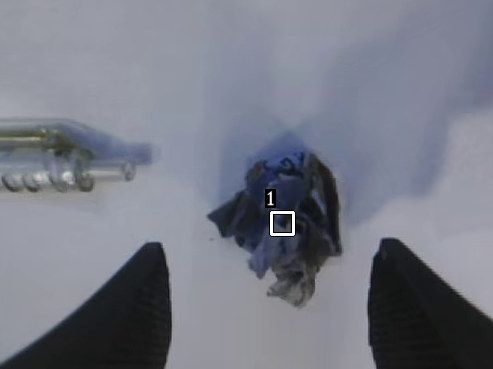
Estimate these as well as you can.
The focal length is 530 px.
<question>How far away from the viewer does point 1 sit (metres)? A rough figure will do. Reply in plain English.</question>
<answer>Point 1 sits about 0.12 m away.</answer>
